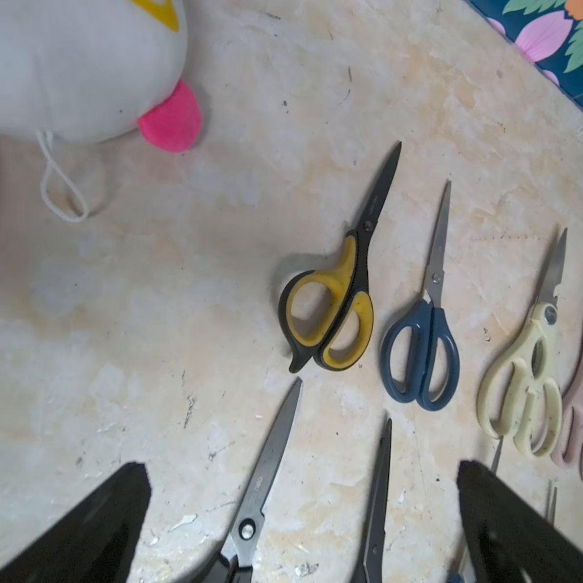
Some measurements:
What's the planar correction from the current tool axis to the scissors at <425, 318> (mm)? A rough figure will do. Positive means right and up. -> (85, -34)
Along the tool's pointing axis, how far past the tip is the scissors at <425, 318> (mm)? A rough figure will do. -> 141
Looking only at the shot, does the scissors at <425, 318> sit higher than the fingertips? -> yes
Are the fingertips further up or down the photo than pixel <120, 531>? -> up
